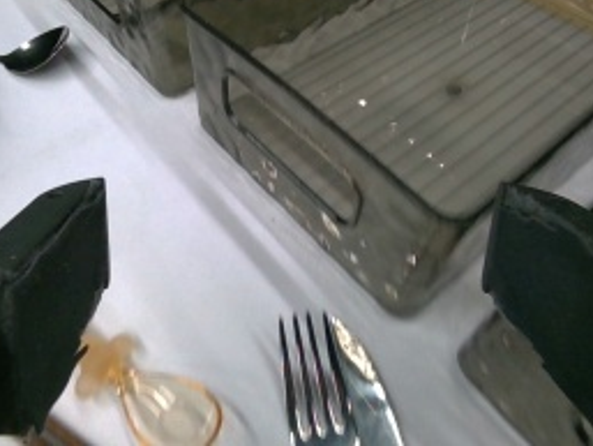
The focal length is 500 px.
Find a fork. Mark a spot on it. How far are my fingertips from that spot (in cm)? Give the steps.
Where the fingertips would meet: pixel (286, 198), depth ≈ 11.2 cm
Fork: pixel (335, 382), depth ≈ 18.9 cm
Ahead = object depth − fingertip depth = 18.9 − 11.2 = 7.7 cm
Right of the fingertips ≈ 2.5 cm
Down from the fingertips ≈ 7.4 cm
Distance = √(ahead² + right² + down²) = √(7.7² + 2.5² + 7.4²) = 11.0 cm
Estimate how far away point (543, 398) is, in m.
0.156
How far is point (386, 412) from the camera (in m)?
0.182
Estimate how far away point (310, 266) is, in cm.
22.2
